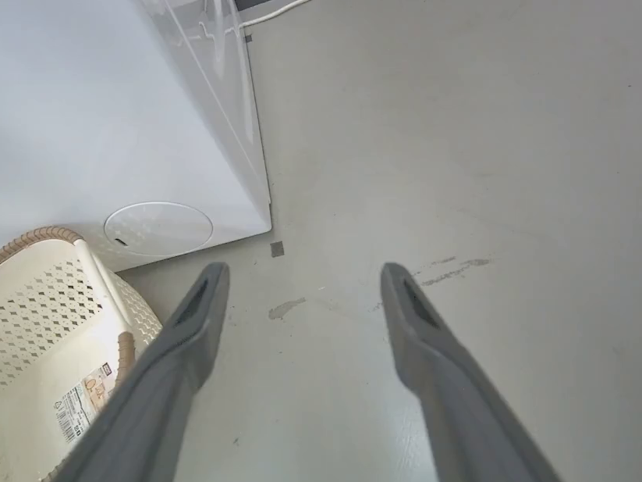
(1) The spot at pixel column 308, row 265 from the spot at pixel column 129, row 298, distance in cm? Leave out the unit.
Solution: 20.3
(2) The spot at pixel column 20, row 212 from the spot at pixel column 445, row 30, distance in cm? Leave out the unit.
Solution: 61.7
(3) The spot at pixel column 402, row 402 from the spot at pixel column 459, row 245, distance in cm? Leave out the unit.
Solution: 18.4
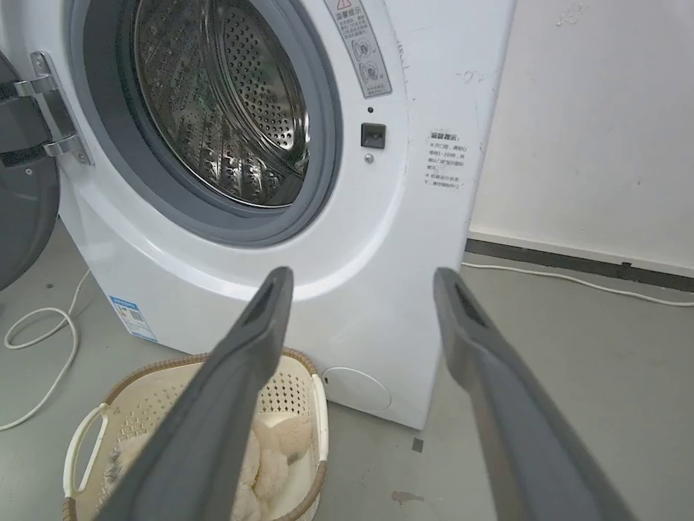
(4) The spot at pixel column 677, row 219 from the spot at pixel column 32, row 349, distance in cm? Leave out the unit.
Solution: 140.1
(5) The spot at pixel column 413, row 370 from the spot at pixel column 62, row 362, distance in cm? Leave out the unit.
Solution: 71.5
(6) The spot at pixel column 377, row 140 from the spot at pixel column 44, row 111, distance in cm? Leave out the unit.
Solution: 42.8
